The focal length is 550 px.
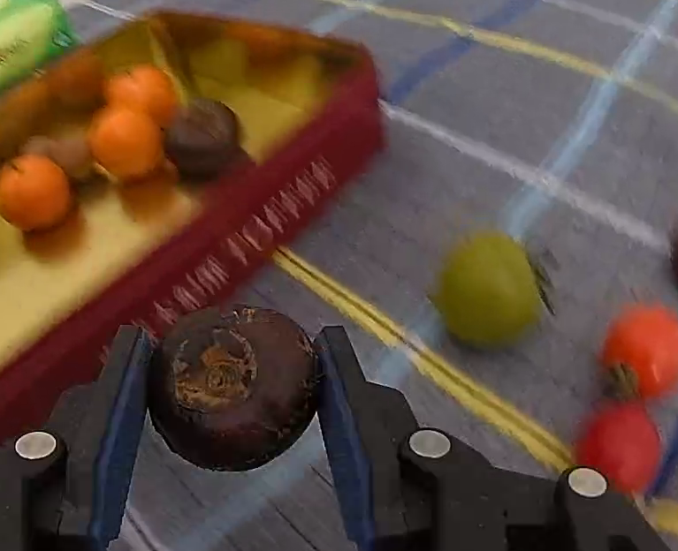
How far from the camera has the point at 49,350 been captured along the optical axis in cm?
14.7

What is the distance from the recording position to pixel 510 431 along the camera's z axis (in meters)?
0.168

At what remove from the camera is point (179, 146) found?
0.826 feet

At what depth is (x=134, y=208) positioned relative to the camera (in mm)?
255

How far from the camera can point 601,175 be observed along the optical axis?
0.790ft

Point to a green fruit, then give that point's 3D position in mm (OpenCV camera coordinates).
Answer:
[488, 301], at (48, 9, 171)

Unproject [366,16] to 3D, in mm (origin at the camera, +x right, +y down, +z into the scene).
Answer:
(27, -192, 376)

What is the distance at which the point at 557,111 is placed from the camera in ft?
0.905

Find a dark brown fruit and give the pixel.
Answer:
(234, 389)

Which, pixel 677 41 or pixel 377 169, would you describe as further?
pixel 677 41

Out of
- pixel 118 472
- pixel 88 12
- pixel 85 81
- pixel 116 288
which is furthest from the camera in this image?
pixel 88 12

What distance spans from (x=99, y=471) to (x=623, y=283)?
0.198m

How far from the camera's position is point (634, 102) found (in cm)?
27.2

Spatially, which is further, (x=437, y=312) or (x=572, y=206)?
(x=572, y=206)

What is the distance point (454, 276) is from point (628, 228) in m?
0.101

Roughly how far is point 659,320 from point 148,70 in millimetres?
281

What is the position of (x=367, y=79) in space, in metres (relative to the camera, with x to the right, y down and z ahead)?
(0.014, -0.085, 0.228)

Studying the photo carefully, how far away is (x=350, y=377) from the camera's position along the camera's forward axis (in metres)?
0.105

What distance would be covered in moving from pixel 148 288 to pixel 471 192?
149 mm
